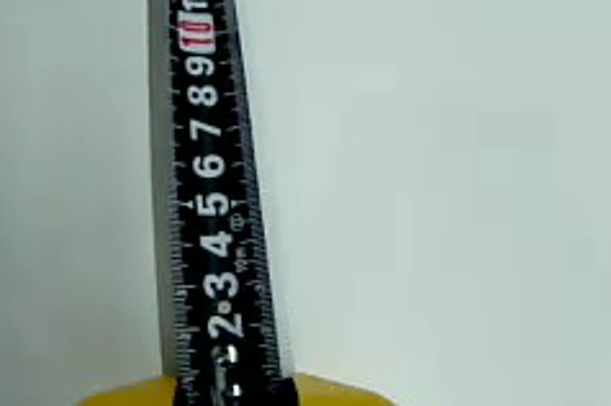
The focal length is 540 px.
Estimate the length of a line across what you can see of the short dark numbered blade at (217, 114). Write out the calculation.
Actual span: about 2.2 cm
Endpoints: (166, 118), (248, 112)
Apparent span = sqrt((248 - 166)^2 + (118 - 112)^2) = 82 px
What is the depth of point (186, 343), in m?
0.117
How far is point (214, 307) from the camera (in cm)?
12.2
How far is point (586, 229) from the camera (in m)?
0.145
